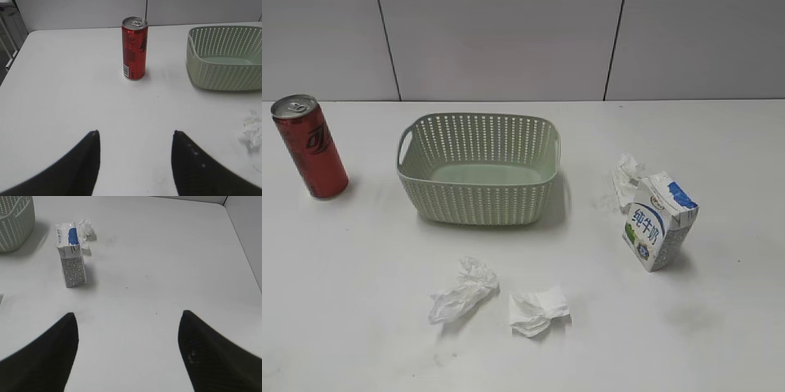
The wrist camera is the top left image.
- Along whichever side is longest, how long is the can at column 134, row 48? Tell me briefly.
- Probably 0.143 m.
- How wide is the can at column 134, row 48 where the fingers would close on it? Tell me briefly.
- About 0.051 m, judging by the image.
